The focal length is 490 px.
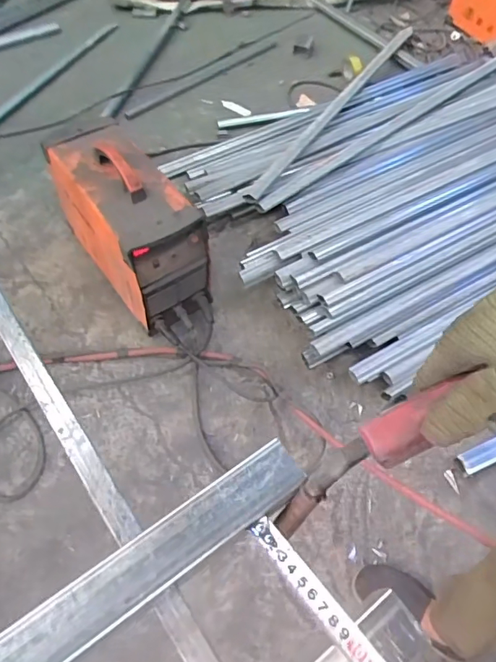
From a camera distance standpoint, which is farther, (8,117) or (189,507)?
(8,117)

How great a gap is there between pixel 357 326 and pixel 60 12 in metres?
1.639

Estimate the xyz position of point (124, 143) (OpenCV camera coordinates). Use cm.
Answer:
(-30.8, -46.6, 121.5)

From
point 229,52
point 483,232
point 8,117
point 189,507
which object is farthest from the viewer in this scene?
point 229,52

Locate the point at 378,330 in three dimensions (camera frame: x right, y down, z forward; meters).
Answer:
(0.329, -0.002, 1.235)

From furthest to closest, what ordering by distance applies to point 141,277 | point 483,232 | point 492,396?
1. point 483,232
2. point 141,277
3. point 492,396

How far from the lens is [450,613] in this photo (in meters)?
0.806

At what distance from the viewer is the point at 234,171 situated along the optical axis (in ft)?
5.129

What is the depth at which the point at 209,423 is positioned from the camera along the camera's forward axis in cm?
118.7

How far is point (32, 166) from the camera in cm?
155.2

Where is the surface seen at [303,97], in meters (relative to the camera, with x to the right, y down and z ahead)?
(0.208, -0.867, 1.816)

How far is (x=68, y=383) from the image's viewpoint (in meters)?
1.163

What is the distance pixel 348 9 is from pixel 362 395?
190.0 cm

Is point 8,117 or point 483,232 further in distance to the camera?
point 8,117

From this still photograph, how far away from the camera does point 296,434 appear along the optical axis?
117.2cm

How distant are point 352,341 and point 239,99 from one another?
1.108m

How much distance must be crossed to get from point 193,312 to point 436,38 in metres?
1.708

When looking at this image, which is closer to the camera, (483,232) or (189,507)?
(189,507)

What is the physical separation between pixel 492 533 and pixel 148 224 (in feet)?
3.381

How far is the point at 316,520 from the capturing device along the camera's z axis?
3.551ft

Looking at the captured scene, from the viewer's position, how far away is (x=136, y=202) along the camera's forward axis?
44.25 inches

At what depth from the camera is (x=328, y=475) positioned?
1.118 feet

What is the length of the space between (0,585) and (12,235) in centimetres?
95.6
